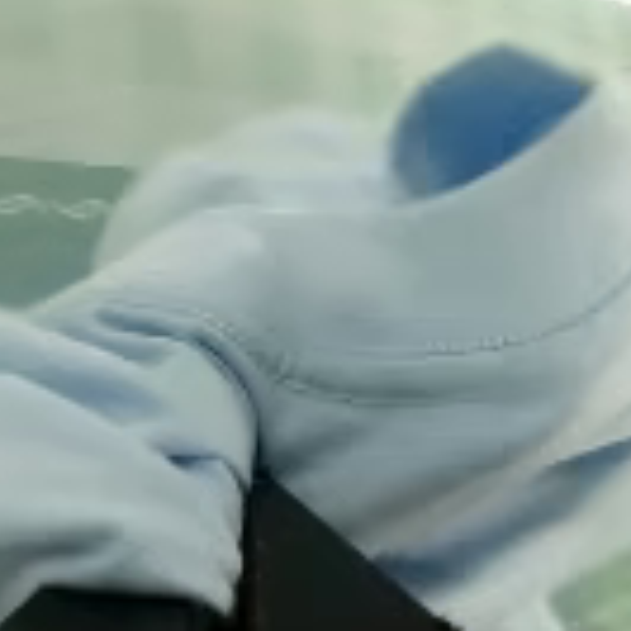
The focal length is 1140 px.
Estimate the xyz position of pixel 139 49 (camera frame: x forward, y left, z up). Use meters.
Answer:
(0.490, 0.076, 0.115)

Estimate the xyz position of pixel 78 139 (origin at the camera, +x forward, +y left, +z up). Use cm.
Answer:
(45.5, 9.5, 7.1)

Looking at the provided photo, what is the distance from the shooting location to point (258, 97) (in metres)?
0.539

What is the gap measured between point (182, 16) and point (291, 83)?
0.070m

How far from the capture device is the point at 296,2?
1.878 feet

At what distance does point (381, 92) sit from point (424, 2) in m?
0.078

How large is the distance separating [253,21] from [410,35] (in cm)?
12.2

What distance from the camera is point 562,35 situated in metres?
0.764

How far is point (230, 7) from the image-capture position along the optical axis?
0.537 meters

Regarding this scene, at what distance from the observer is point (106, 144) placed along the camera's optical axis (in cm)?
46.5

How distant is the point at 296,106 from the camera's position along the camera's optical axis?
21.96 inches

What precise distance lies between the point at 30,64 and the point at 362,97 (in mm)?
206

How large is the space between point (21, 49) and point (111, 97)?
0.044m

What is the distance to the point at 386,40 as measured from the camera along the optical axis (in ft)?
2.044

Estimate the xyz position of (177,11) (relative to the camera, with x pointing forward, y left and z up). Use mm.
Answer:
(512, 62, 137)

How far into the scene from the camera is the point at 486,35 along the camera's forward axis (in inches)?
27.28

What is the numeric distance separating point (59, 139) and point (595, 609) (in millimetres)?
412

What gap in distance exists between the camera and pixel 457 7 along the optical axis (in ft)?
2.224
